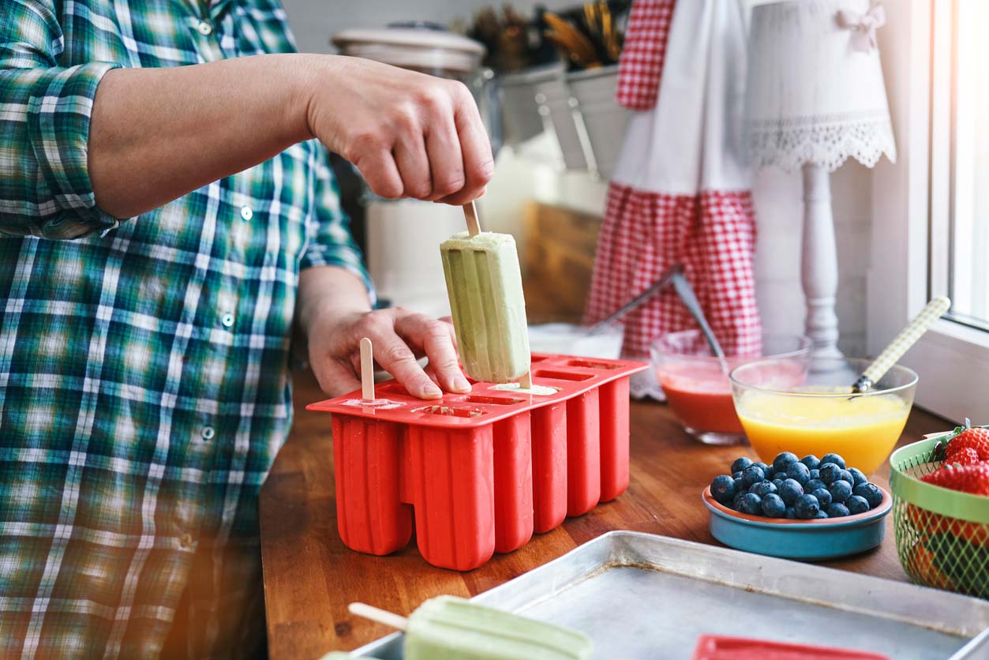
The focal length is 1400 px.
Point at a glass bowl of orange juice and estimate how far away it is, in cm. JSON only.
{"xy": [824, 410], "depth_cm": 102.1}
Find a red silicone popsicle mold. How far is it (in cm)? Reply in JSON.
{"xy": [480, 461], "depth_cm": 87.1}
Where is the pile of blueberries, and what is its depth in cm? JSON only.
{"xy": [796, 487], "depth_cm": 88.9}
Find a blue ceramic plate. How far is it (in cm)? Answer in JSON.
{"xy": [799, 532], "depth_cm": 87.6}
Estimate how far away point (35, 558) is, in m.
1.060
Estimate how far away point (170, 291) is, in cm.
109.6
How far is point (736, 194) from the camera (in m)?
1.306
